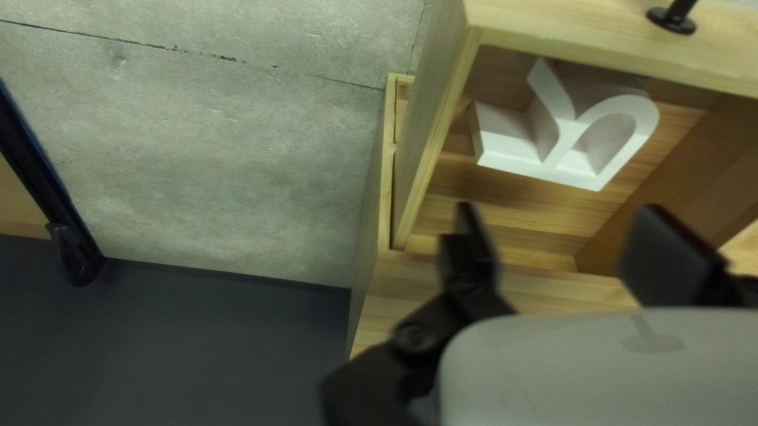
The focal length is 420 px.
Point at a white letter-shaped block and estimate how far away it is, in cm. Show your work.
Position in the image: (567, 142)
Edges: (473, 103), (646, 140)
Size in the image = sqrt((646 - 473)^2 + (140 - 103)^2) = 177 px
Actual size: about 7.8 cm
Depth = focal length * actual size / size in the image = 420 * 7.8 / 177 = 18.5 cm
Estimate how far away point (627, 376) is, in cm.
6.9
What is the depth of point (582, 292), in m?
0.221
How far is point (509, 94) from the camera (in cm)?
21.0
